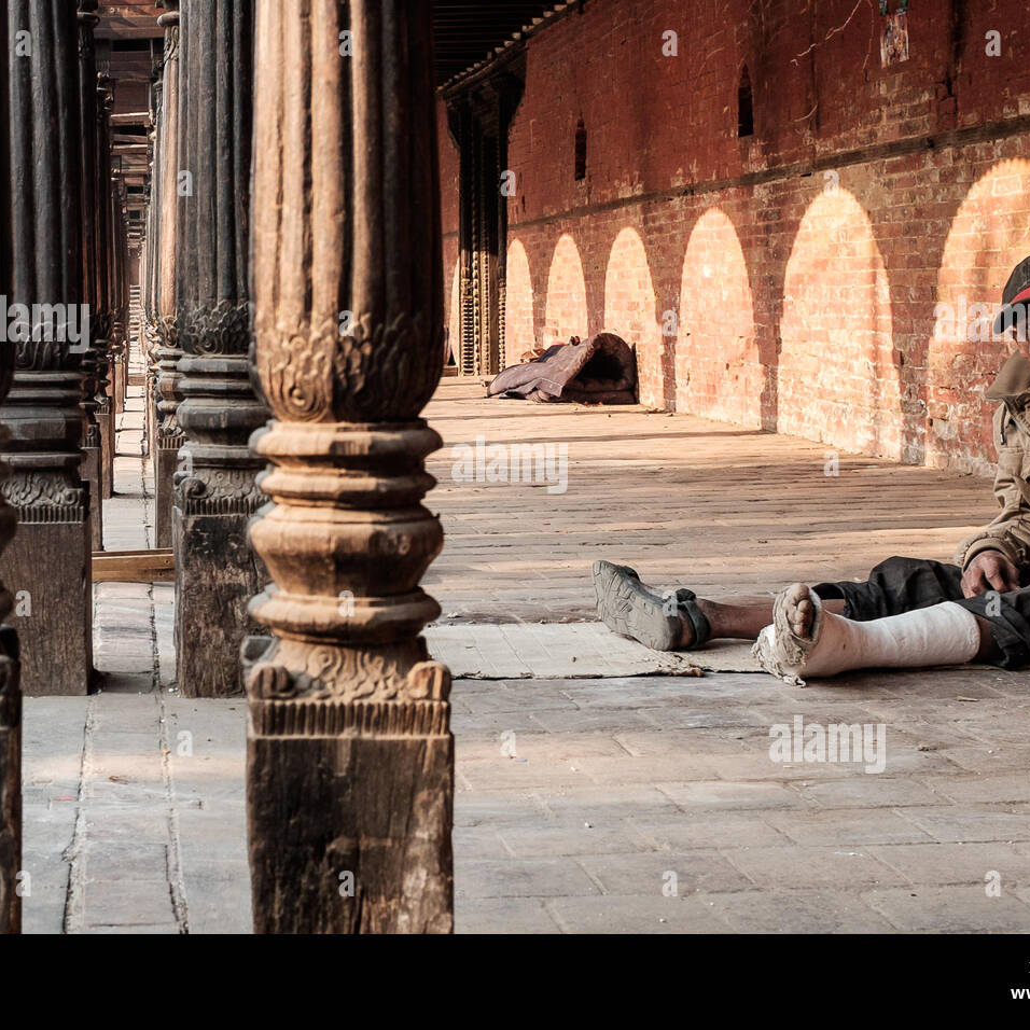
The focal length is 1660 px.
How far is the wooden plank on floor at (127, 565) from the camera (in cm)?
610.5
